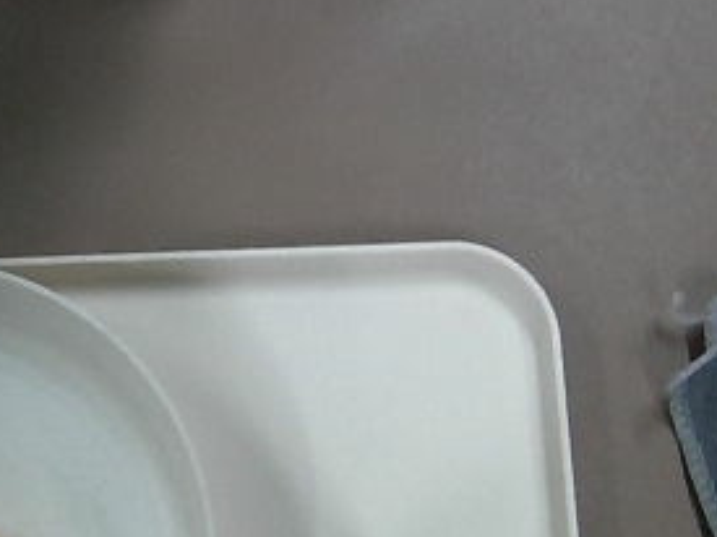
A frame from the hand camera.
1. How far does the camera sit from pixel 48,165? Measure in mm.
Roughly 419 millimetres
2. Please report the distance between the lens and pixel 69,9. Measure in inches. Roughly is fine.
Roughly 17 inches
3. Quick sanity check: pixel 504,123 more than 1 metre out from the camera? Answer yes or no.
No
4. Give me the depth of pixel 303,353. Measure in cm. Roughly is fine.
Roughly 40 centimetres
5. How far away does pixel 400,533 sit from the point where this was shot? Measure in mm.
Roughly 387 millimetres
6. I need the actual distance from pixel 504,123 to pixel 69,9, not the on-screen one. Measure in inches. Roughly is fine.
Roughly 6 inches
